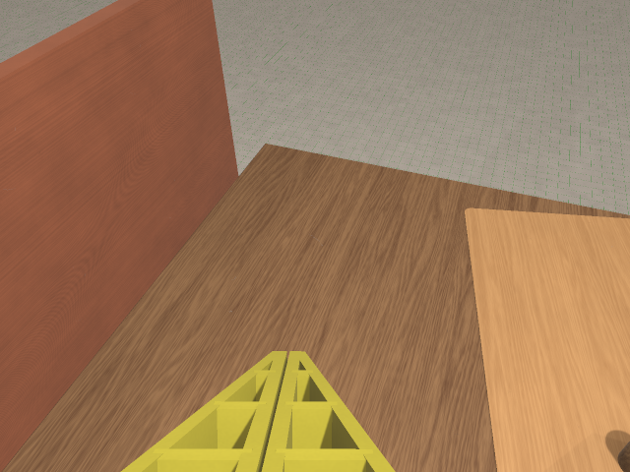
distance from camera to the point at (386,249) (meters)? 0.564 m
Along the viewing direction, how far away is the point at (39,417) (meters)? 0.509 m
What distance separates the point at (327,117) from the point at (386,249) (meters)? 1.928 m
I need to know: is the point at (327,117) over 3 m from the camera? True or false? false
Tell me how far into the scene the point at (548,324) sits, measured from the camera. Measure in meters. 0.482 m
If I'm looking through this camera, how far away is the point at (445,281) (meters)? 0.528 m
what is distance of the point at (242,208) to the camera
Measure in meters. 0.620 m
How far from the camera would you say the point at (486,257) is (meters)? 0.550 m
